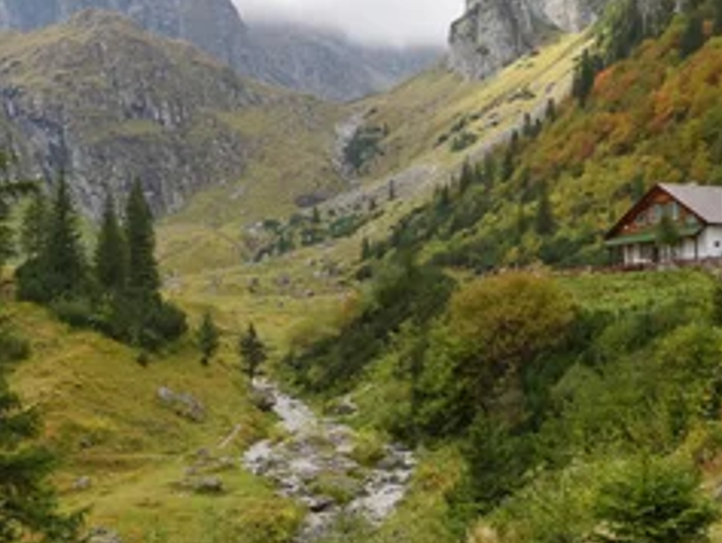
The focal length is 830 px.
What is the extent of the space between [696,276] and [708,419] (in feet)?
81.2

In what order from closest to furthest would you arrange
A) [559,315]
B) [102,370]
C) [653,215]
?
[559,315], [102,370], [653,215]

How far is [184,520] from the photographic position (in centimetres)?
3358

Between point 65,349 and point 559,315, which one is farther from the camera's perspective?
point 65,349

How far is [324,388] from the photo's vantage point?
68407 millimetres

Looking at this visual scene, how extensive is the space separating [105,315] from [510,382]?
3388 cm

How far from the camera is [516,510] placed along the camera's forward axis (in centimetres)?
2072

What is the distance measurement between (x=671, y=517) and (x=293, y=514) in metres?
24.7

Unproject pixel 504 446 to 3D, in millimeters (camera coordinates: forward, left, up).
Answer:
(26732, -4504, -5675)

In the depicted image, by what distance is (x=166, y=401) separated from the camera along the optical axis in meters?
54.5

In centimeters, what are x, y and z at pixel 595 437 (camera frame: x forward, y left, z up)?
(2796, -770, -559)

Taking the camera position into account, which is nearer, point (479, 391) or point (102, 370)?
point (479, 391)

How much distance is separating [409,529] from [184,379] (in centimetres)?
3837

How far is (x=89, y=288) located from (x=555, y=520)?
56890 millimetres

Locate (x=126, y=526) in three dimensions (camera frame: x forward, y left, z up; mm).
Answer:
(32691, 9634, -10418)

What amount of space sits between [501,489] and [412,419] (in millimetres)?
22506

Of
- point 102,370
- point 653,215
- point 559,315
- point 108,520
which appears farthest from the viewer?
point 653,215

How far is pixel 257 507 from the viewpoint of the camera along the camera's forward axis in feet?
115

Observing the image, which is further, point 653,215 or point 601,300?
point 653,215

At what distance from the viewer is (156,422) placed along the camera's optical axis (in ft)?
168

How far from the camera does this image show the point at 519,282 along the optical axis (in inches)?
1643

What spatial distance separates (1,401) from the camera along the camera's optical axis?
1381cm

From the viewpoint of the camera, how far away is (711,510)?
11.4m
